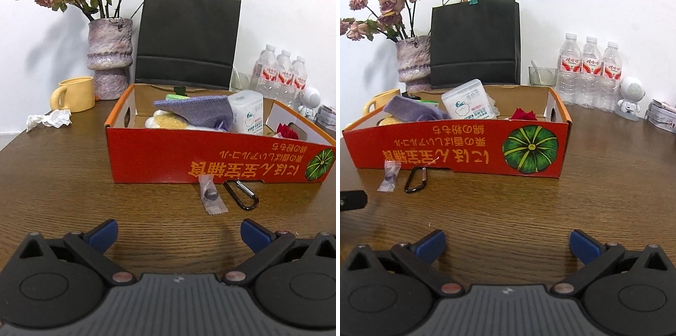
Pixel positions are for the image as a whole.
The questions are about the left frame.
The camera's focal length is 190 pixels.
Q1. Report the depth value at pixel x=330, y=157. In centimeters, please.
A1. Somewhere near 21.2cm.

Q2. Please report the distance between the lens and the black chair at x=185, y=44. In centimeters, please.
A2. The depth is 42.0cm.

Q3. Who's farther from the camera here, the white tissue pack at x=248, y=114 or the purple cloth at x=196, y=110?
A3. The white tissue pack is more distant.

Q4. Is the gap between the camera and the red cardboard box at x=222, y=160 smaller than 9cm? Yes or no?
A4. no

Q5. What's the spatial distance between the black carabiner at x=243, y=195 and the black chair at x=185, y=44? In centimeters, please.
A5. Somewhere around 40.9cm.

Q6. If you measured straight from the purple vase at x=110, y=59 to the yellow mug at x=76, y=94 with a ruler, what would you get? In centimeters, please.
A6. Approximately 13.1cm.

